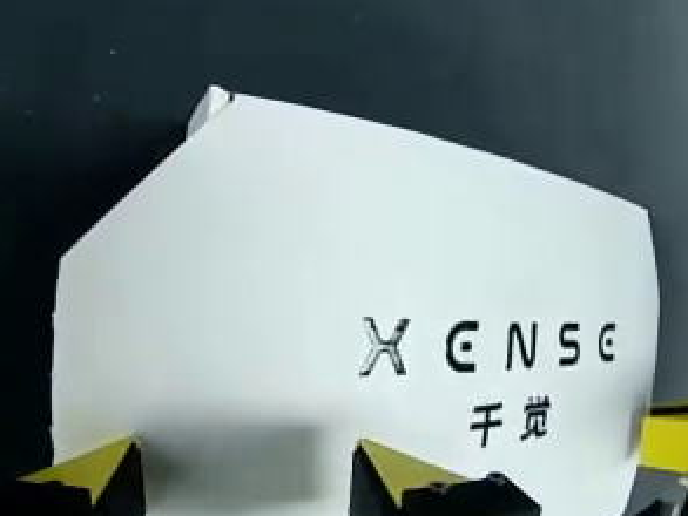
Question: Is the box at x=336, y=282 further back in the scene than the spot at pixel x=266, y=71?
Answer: No

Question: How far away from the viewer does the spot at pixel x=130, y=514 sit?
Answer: Around 8.5cm

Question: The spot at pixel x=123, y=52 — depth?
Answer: Around 13.5cm

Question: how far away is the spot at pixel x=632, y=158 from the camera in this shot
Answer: Around 26.6cm

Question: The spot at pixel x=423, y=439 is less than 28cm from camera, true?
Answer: Yes

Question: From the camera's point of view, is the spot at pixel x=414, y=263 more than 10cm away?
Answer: Yes

